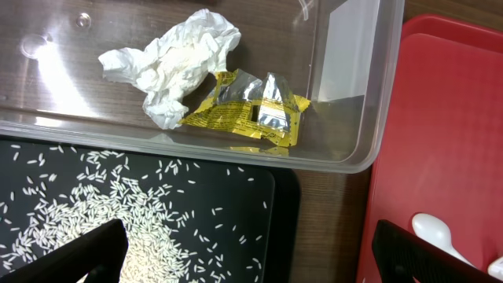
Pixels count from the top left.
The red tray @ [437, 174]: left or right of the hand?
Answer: Right.
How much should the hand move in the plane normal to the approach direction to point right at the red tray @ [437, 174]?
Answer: 8.0 in right, then 3.2 in down.
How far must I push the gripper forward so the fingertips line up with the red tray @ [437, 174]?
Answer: 6.5 in.
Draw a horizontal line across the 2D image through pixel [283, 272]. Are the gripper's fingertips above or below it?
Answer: Above.
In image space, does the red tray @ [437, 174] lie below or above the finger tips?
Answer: Above.
